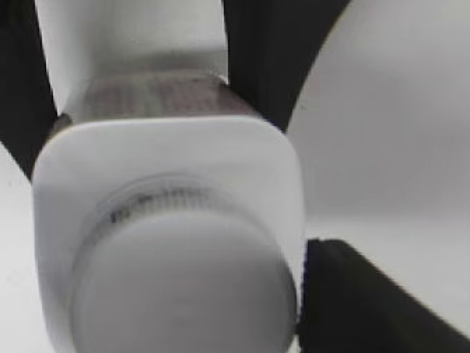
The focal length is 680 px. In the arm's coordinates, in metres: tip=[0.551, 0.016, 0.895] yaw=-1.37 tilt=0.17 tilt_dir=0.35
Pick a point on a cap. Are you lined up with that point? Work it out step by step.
Cap: at (182, 329)
Spot straight below the gripper: (137, 296)
Offset right in the picture ~ 0.007 m
Offset up in the picture ~ 0.000 m
Picture right, in the arm's axes = (cos(yaw), sin(yaw)) = (cos(-1.37), sin(-1.37)) = (0.199, -0.980)
Picture up, in the arm's axes = (-sin(yaw), cos(yaw)) = (0.980, 0.199)
Move = offset right * picture right + offset up * picture up = 0.007 * (0.199, -0.980) + 0.000 * (0.980, 0.199) = (0.001, -0.007) m
Target = tip + move = (0.551, 0.016) + (0.001, -0.007) = (0.552, 0.009) m
Distance to move = sqrt(0.001**2 + (-0.007)**2) = 0.007 m
Lined up (within 0.02 m)? 0.007 < 0.02, so yes
